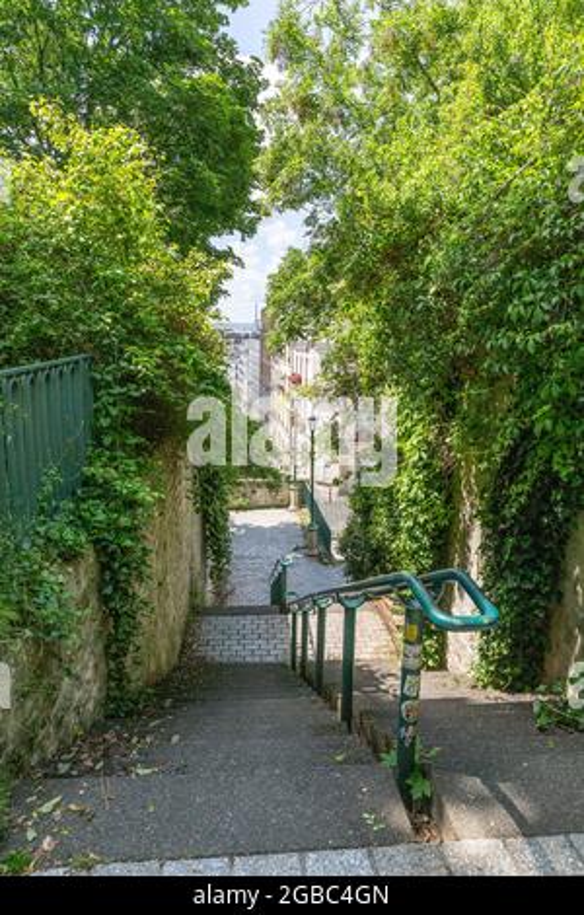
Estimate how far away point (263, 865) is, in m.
1.83
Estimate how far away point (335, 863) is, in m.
1.82
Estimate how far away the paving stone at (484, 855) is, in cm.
181.4
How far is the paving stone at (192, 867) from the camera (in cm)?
183.4
